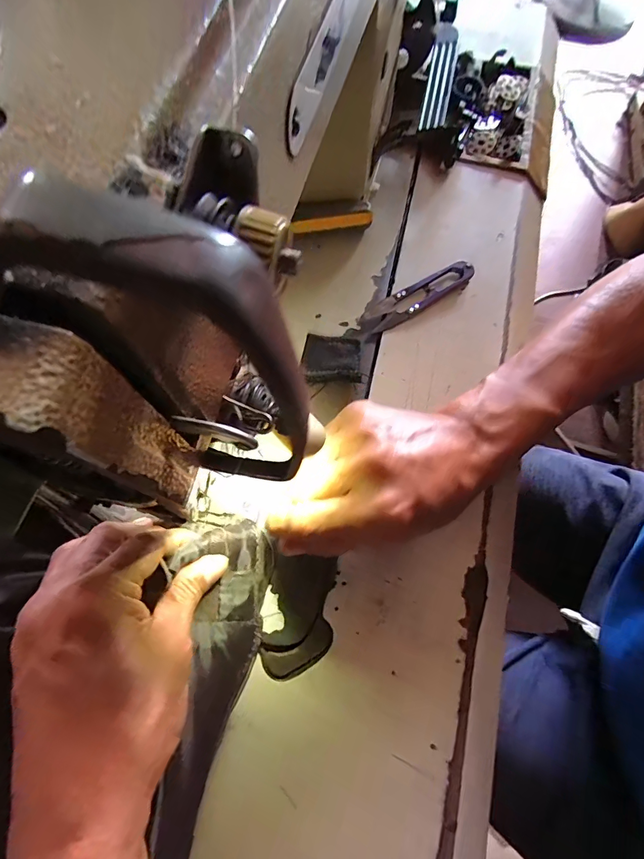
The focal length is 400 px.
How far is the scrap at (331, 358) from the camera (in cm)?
29.7
